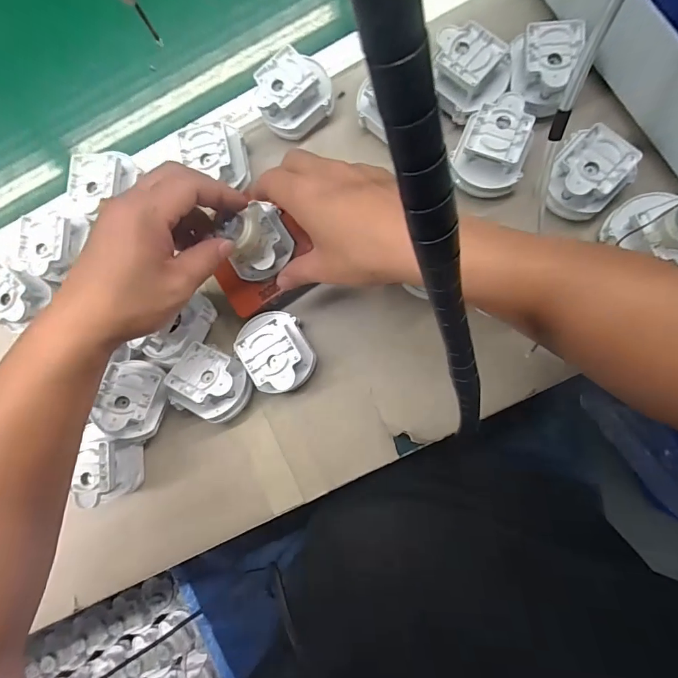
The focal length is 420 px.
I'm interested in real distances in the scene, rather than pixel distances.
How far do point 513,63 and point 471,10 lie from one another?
0.284 ft

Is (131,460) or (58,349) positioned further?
(131,460)

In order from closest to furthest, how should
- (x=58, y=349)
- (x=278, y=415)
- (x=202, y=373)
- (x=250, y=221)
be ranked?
(x=58, y=349) < (x=250, y=221) < (x=202, y=373) < (x=278, y=415)

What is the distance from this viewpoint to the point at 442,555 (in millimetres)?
296

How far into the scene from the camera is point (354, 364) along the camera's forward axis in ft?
1.276

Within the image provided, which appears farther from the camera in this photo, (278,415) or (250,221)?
(278,415)

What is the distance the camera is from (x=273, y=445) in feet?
1.265

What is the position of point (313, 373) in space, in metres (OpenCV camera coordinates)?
(-0.023, 0.032, 0.394)

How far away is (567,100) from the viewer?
25.7 centimetres

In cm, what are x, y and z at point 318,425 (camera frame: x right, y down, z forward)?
(-1.9, 8.0, 39.0)

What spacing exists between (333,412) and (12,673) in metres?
0.267

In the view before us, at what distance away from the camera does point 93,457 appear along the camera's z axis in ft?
1.166

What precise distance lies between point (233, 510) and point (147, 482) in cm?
8.4

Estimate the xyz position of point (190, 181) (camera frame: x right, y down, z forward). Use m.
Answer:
(-0.095, -0.101, 0.270)

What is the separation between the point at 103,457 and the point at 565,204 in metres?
0.444

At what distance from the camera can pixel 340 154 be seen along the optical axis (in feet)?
1.320

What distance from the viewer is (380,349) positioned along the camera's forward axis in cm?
38.2

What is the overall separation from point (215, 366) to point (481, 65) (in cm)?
33.1

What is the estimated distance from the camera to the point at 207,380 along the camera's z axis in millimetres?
352

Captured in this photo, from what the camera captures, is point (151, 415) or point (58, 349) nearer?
point (58, 349)

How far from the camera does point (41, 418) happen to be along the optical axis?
0.242 meters

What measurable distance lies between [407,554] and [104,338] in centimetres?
25.5

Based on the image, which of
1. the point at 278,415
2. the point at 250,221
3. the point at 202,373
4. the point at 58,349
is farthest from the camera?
the point at 278,415
